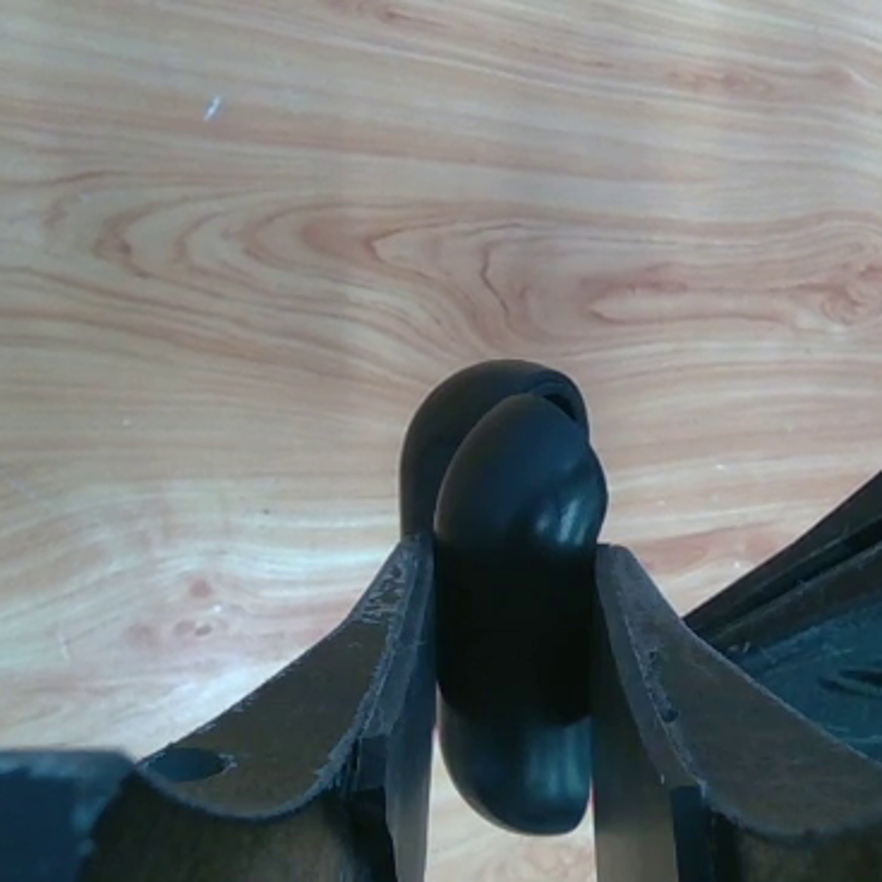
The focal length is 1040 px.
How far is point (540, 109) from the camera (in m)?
0.34
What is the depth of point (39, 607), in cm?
25.8
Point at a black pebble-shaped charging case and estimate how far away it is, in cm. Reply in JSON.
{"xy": [516, 581], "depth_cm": 13.1}
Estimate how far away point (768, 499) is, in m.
0.41
